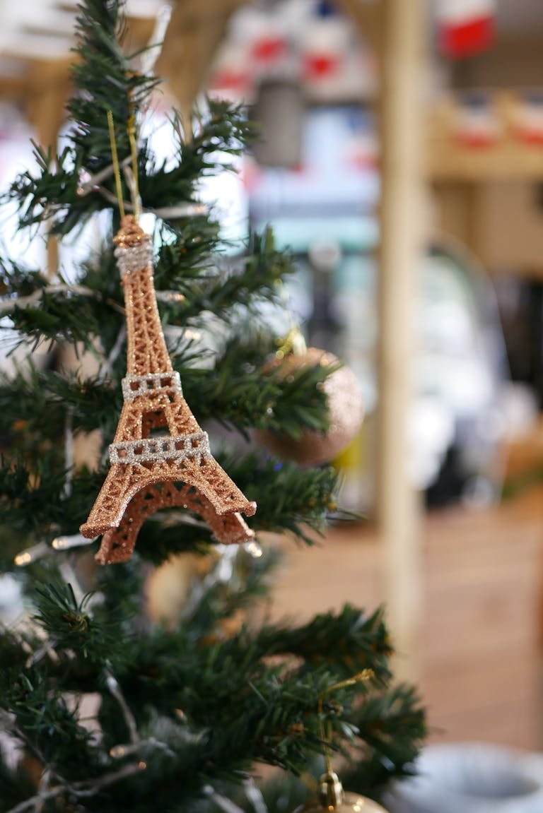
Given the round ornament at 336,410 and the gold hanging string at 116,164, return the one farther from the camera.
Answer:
the round ornament
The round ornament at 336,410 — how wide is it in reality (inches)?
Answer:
2.1 inches
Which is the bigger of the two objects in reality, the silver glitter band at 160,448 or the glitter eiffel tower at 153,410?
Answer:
the glitter eiffel tower
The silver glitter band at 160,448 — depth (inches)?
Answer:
20.8 inches
